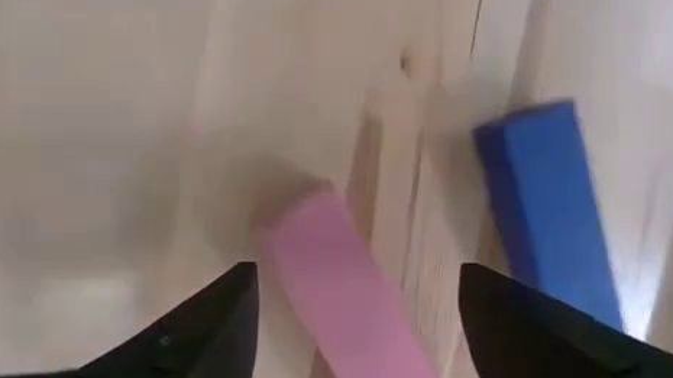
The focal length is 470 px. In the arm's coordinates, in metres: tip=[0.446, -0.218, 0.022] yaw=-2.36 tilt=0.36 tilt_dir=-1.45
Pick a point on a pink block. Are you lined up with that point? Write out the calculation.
Pink block: at (323, 267)
Spot straight below the gripper: (361, 272)
Error right in the image: about -0.010 m
Error up in the image: about 0.001 m
Image right, in the arm's axes = (cos(yaw), sin(yaw)) = (cos(-2.36), sin(-2.36)) = (-0.710, -0.704)
Image up, in the arm's axes = (-sin(yaw), cos(yaw)) = (0.704, -0.710)
Move = error right * image right + error up * image up = -0.010 * (-0.710, -0.704) + 0.001 * (0.704, -0.710) = (0.008, 0.006) m
New position = tip + move = (0.446, -0.218) + (0.008, 0.006) = (0.454, -0.212) m
Distance to move = sqrt(0.008^2 + 0.006^2) = 0.010 m
Lined up (within 0.02 m)? 0.010 < 0.02, so yes
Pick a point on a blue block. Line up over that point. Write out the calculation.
Blue block: at (528, 144)
Spot straight below the gripper: (361, 272)
Error right in the image: about 0.047 m
Error up in the image: about 0.033 m
Image right, in the arm's axes = (cos(yaw), sin(yaw)) = (cos(-2.36), sin(-2.36)) = (-0.710, -0.704)
Image up, in the arm's axes = (-sin(yaw), cos(yaw)) = (0.704, -0.710)
Move = error right * image right + error up * image up = 0.047 * (-0.710, -0.704) + 0.033 * (0.704, -0.710) = (-0.010, -0.057) m
New position = tip + move = (0.446, -0.218) + (-0.010, -0.057) = (0.436, -0.275) m
Distance to move = sqrt((-0.010)^2 + (-0.057)^2) = 0.058 m
Lined up before the move (within 0.02 m)? 0.058 >= 0.02, so no
